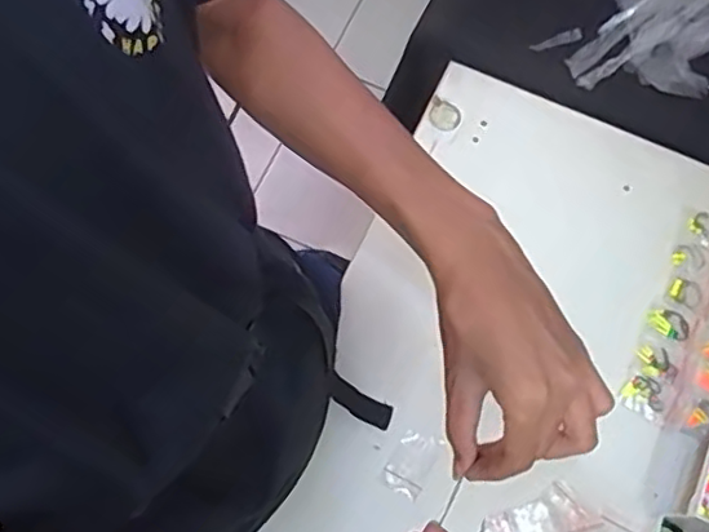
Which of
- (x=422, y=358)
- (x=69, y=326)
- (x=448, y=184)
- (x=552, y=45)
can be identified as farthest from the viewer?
(x=552, y=45)

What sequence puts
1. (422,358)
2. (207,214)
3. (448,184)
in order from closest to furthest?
1. (207,214)
2. (448,184)
3. (422,358)

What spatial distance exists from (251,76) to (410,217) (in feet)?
0.468

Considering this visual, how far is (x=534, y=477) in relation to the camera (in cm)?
69.2

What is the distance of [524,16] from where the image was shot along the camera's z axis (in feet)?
2.712

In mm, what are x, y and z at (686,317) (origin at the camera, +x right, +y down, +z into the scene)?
(336, 52, 735)

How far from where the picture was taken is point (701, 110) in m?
0.792

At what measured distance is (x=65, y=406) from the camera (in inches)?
12.81

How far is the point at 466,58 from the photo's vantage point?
81.4 centimetres

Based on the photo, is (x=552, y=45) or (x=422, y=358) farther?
(x=552, y=45)

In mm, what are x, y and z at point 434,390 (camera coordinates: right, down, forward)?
(78, 121, 717)

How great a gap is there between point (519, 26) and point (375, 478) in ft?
1.688

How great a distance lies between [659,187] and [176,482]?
0.584m

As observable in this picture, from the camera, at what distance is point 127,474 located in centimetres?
39.9

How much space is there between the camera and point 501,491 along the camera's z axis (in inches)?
27.24

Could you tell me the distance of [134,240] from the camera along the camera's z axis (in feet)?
1.040

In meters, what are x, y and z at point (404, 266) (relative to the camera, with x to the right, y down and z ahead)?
(0.052, 0.001, 0.763)

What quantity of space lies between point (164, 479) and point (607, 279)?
49.8 cm

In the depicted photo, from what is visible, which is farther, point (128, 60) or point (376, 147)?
point (376, 147)

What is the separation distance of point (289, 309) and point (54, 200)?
0.888 ft

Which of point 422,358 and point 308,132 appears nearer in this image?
point 308,132

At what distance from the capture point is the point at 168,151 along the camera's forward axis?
0.335 m

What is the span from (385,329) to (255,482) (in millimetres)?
252
